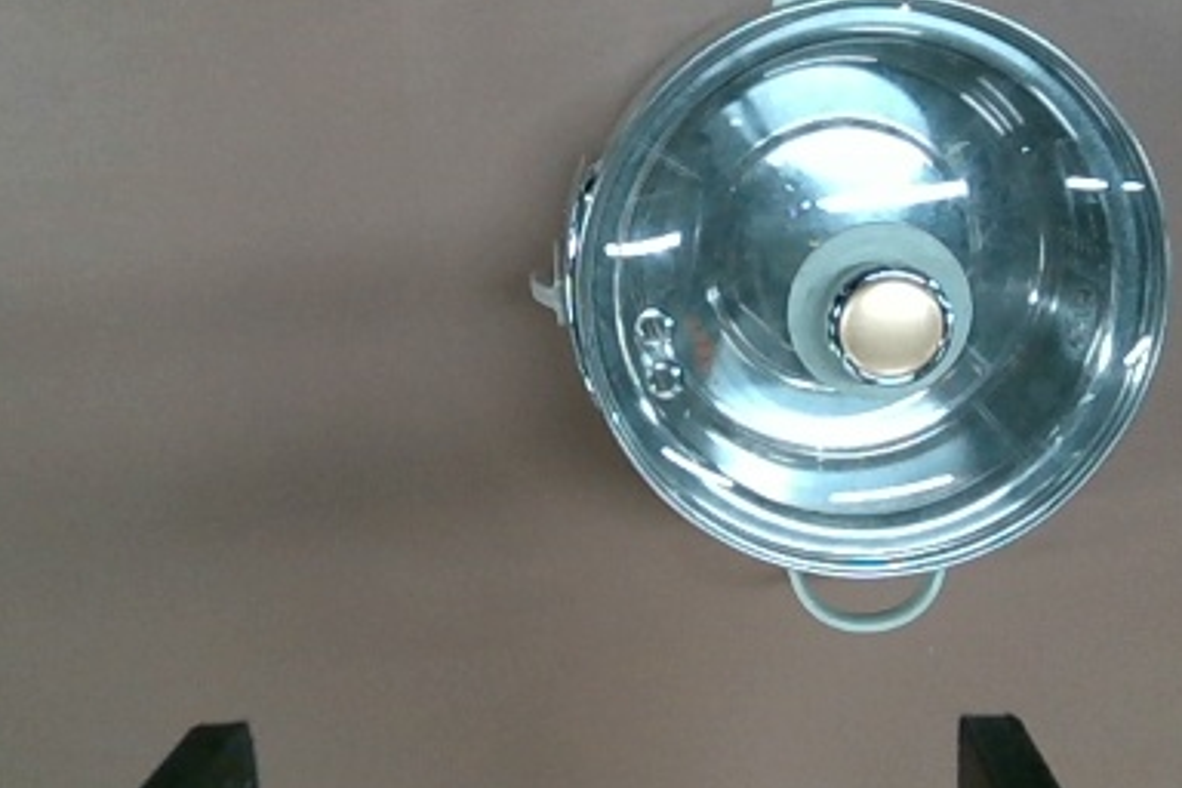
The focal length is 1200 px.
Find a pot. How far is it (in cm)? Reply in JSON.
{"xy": [854, 287], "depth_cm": 44.0}
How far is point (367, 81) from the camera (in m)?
0.597
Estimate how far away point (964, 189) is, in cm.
56.9
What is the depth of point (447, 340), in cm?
62.3
